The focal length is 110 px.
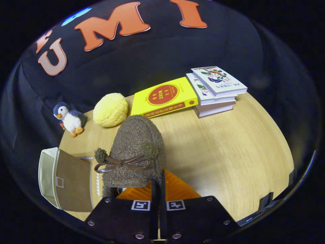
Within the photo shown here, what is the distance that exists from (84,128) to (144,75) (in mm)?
477

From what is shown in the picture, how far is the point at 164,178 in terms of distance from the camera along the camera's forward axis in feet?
0.353

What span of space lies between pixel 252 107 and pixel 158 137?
43.6 centimetres

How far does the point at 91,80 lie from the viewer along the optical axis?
54.3 cm

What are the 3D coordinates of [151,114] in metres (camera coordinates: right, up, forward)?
(-0.042, 0.035, 0.423)

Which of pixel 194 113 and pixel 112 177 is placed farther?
pixel 194 113

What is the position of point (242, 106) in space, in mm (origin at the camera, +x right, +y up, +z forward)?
(329, 76, 368)

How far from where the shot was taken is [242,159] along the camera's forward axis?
9.93 inches

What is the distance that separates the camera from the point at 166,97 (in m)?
0.423

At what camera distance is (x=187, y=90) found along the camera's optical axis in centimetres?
40.9

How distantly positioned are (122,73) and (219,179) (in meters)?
0.688

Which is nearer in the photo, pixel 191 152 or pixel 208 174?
pixel 208 174

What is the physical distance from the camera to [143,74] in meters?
0.555

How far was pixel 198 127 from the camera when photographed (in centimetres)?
36.3

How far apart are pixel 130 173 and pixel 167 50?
592mm

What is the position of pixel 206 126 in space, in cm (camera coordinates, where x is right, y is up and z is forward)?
(15.0, -1.5, 35.8)

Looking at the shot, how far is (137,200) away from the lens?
0.071m

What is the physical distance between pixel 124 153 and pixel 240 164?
1.033 ft

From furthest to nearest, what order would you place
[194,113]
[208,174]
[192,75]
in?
1. [192,75]
2. [194,113]
3. [208,174]

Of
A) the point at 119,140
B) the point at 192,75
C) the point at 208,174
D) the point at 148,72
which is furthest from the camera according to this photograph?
the point at 148,72

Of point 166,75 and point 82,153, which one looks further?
point 166,75

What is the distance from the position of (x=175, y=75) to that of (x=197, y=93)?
265mm

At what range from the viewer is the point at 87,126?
1.729 ft
